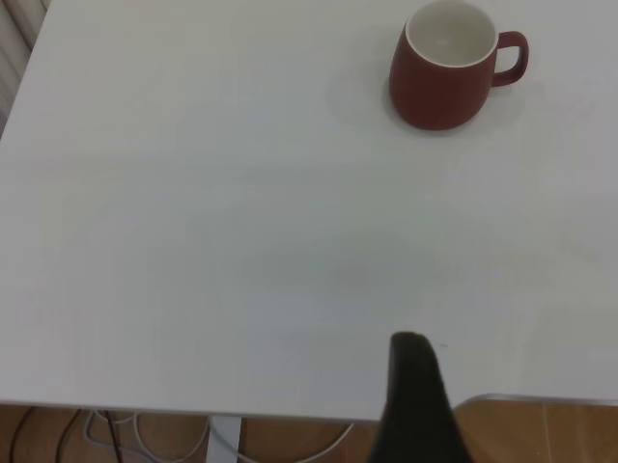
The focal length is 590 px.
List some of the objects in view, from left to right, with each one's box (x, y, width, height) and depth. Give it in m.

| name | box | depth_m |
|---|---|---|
| beige curtain | [0, 0, 50, 133] | 0.659 |
| red mug | [389, 0, 140, 130] | 0.488 |

